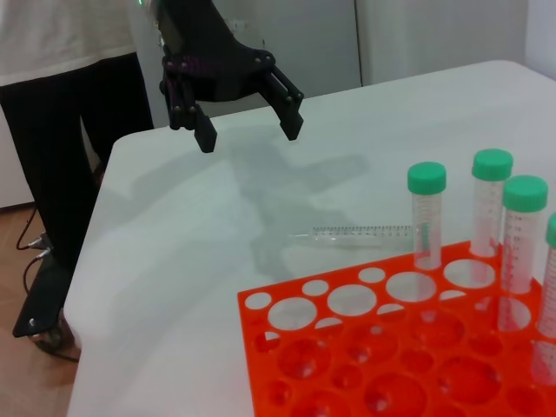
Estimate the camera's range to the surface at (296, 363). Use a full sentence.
From where the picture was taken, the surface at (296, 363) is about 28.9 cm away.

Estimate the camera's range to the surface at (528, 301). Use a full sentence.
From where the picture was taken, the surface at (528, 301) is about 29.2 cm away.

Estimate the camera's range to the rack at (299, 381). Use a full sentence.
From where the picture was taken, the rack at (299, 381) is about 26.9 cm away.

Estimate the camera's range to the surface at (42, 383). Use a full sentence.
From where the picture was taken, the surface at (42, 383) is about 147.9 cm away.

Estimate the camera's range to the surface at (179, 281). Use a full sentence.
From where the picture was taken, the surface at (179, 281) is about 45.5 cm away.

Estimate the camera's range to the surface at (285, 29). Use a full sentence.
From where the picture was taken, the surface at (285, 29) is about 193.3 cm away.

